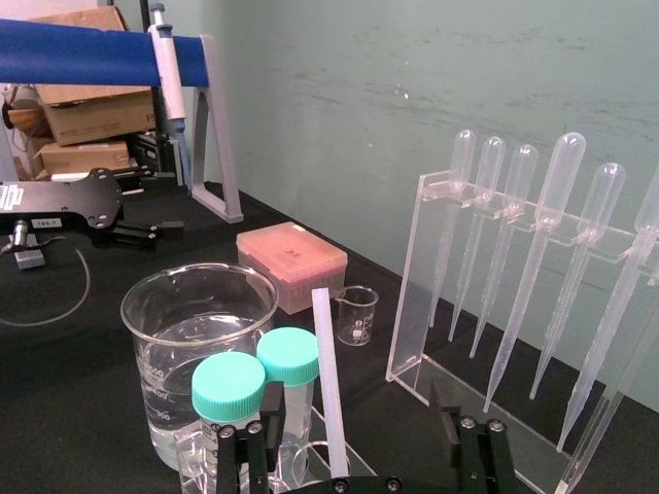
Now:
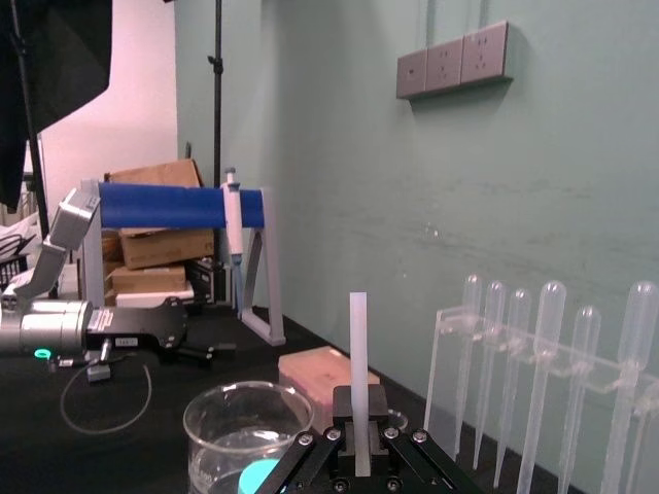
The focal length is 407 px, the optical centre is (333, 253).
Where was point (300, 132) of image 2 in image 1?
out of view
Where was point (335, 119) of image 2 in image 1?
out of view
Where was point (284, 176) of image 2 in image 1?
[230, 29]
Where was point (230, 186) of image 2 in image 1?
[159, 30]
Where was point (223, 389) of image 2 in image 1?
[170, 273]
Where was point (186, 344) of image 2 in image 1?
[124, 223]
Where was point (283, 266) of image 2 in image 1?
[237, 138]
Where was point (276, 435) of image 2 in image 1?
[237, 319]
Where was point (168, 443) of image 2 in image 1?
[119, 329]
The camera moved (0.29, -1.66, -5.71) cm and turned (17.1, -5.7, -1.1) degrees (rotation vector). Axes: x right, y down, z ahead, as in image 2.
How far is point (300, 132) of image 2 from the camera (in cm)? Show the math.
Same point in image 1: out of view, so can't triangulate
Estimated depth ~ 130.2 cm
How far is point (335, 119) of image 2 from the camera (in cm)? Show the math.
Same point in image 1: out of view, so can't triangulate
Estimated depth ~ 114.3 cm
